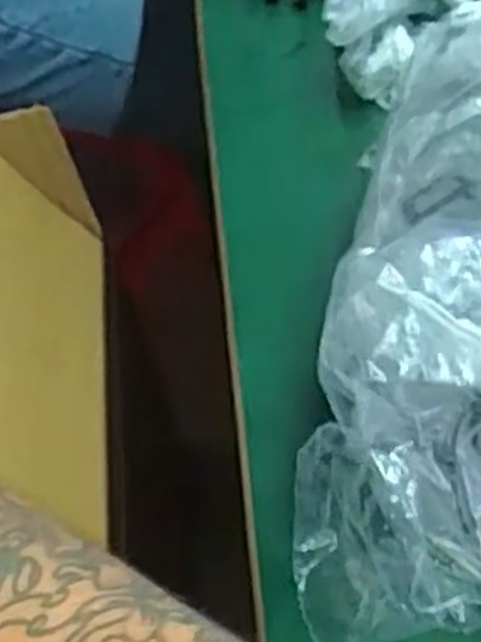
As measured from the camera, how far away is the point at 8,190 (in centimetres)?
86.5

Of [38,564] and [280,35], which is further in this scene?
[280,35]

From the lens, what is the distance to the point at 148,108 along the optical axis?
88.1 cm

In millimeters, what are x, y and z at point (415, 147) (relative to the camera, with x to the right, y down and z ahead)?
(71, -70, 385)

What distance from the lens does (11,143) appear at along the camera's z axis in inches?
33.02

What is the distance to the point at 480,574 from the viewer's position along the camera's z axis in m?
0.37

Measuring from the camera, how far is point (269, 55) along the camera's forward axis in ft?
2.02

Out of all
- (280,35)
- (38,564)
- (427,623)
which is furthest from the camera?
(280,35)

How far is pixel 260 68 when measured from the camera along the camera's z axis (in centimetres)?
61.3

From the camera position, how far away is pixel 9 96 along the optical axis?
91.1 cm

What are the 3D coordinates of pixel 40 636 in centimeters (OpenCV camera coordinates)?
(-5.9, 9.4, 28.7)

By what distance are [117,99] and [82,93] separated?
0.03 m

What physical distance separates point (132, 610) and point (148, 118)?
2.220 feet

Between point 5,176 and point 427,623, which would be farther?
point 5,176

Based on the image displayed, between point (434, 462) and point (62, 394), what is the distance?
0.66m

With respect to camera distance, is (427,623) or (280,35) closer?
(427,623)

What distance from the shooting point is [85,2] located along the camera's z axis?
85.5 cm

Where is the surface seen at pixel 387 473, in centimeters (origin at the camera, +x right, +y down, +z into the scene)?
(5.5, 5.7, 35.0)

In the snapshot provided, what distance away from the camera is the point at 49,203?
0.90 m

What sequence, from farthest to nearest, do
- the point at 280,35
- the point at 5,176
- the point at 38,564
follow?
1. the point at 5,176
2. the point at 280,35
3. the point at 38,564

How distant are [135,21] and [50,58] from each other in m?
0.08

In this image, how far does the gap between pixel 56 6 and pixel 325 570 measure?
627mm

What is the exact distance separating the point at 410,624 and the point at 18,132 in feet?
1.99
